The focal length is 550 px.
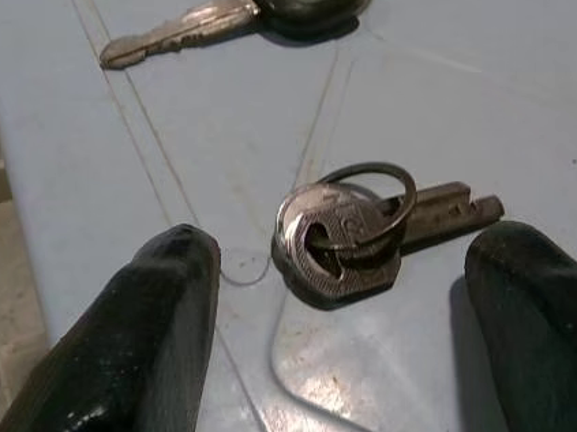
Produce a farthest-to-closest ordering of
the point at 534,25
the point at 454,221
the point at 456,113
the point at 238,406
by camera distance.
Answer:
the point at 534,25 → the point at 456,113 → the point at 454,221 → the point at 238,406

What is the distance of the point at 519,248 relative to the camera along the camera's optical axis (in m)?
0.093

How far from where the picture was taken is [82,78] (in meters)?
0.134

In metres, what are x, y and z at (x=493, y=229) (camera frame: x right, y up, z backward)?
(0.039, -0.003, -0.105)

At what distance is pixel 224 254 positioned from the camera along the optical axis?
10.8cm

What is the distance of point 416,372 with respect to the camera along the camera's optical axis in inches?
3.75

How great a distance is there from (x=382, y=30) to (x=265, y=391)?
10.8 cm

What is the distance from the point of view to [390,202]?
4.49 inches

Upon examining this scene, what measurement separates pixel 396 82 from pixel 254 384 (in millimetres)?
87

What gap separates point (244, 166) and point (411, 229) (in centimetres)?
3.8

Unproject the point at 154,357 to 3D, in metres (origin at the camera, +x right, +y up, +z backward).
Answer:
(-0.016, -0.017, -0.068)

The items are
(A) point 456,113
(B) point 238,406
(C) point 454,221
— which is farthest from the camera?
(A) point 456,113

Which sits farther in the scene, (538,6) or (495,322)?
(538,6)

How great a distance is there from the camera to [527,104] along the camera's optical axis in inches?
5.56

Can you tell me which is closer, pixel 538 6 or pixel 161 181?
pixel 161 181

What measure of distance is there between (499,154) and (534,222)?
2.0 cm

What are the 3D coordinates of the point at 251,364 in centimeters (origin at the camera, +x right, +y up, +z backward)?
(-0.6, -2.5, -9.4)

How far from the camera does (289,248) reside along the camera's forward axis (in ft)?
0.350

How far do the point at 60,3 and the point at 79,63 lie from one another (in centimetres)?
2.7

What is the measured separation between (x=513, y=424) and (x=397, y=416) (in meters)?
0.020

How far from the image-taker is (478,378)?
9.6 centimetres

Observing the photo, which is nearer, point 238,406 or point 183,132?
point 238,406

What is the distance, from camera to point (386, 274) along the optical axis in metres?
0.105
